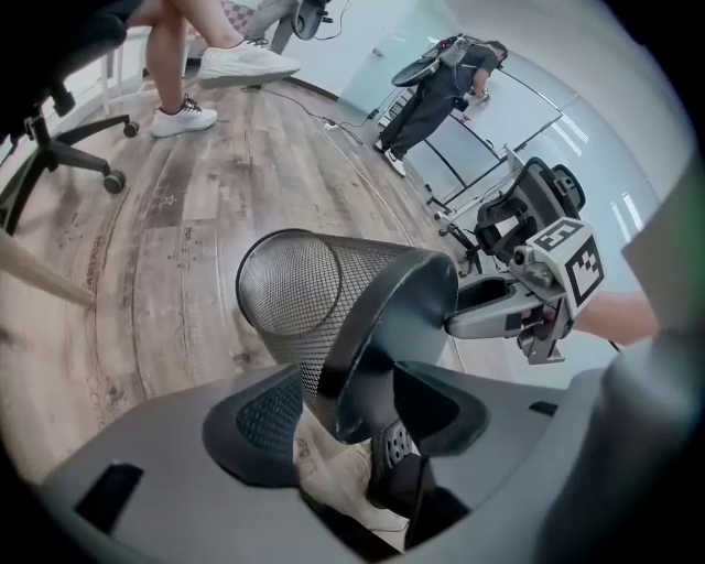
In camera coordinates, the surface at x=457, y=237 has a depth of 123 cm.
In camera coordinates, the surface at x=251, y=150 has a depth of 51 cm.
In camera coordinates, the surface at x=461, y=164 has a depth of 132 cm.
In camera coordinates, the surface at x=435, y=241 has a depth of 111 cm.
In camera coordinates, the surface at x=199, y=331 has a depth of 25 cm.
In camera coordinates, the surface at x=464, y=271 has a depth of 113 cm.
